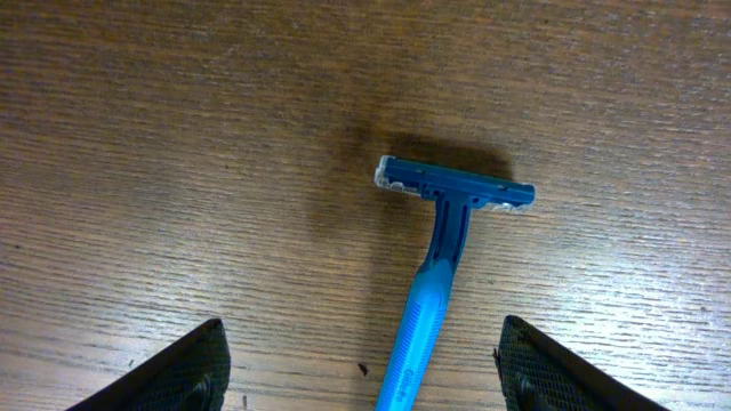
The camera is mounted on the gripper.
Query: Where is the small blue razor relative to my fingertips, in my own frame (mm)?
Result: Right: 27 mm, up: 32 mm and forward: 21 mm
